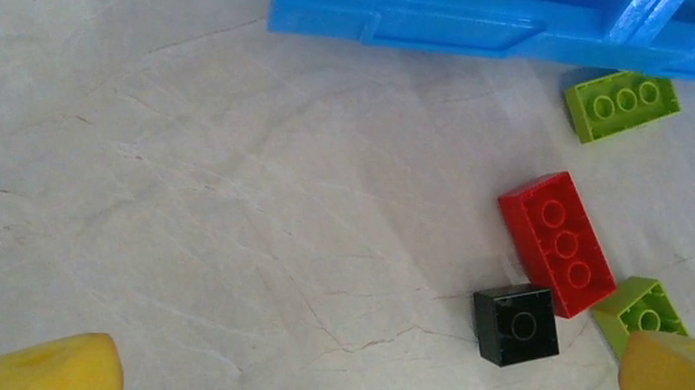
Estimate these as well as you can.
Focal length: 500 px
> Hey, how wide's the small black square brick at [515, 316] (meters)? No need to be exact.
Around 0.04 m, I'd say.
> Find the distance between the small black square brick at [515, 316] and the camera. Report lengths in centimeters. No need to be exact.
23 cm or so.
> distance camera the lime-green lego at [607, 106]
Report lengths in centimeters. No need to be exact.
The depth is 27 cm.
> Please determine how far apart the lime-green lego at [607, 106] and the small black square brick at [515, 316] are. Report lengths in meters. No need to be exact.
About 0.13 m, straight-line.
